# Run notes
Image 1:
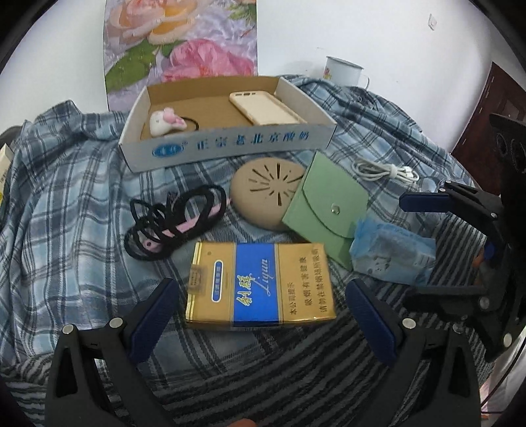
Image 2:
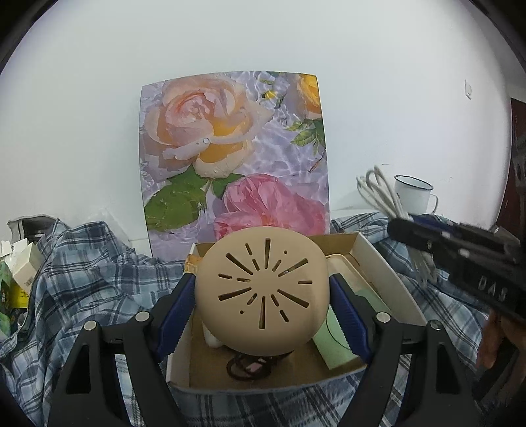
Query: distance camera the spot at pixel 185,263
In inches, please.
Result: 7.8 inches.
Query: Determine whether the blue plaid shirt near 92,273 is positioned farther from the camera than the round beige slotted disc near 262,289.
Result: Yes.
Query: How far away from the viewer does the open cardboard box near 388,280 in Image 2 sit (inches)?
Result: 8.1 inches.
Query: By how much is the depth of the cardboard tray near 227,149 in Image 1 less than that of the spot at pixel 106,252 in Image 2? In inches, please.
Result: 1.9 inches.
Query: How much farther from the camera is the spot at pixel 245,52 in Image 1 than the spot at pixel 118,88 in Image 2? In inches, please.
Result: 2.0 inches.
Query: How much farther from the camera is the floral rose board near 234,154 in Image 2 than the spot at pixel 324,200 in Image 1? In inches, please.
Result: 5.0 inches.
